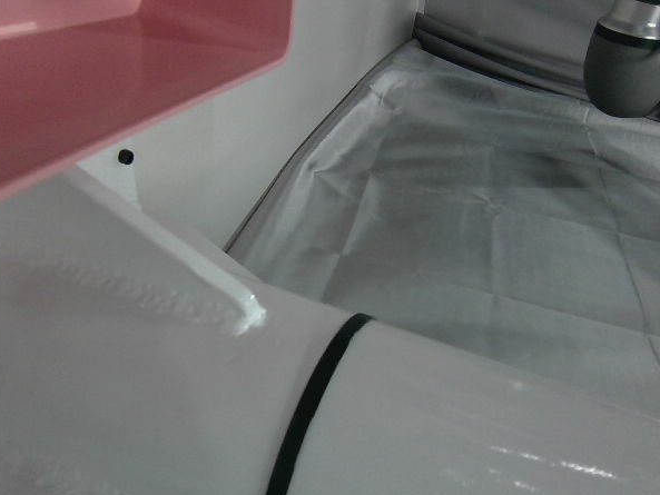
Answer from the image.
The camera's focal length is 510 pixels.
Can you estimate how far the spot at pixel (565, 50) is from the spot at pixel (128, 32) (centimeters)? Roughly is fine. 116 centimeters.
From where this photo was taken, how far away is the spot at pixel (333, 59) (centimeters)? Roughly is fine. 73 centimeters.
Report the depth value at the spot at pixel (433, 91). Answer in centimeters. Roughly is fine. 104 centimeters.
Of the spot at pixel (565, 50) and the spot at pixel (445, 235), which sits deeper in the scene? The spot at pixel (565, 50).
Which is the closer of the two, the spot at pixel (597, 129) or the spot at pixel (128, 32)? The spot at pixel (128, 32).
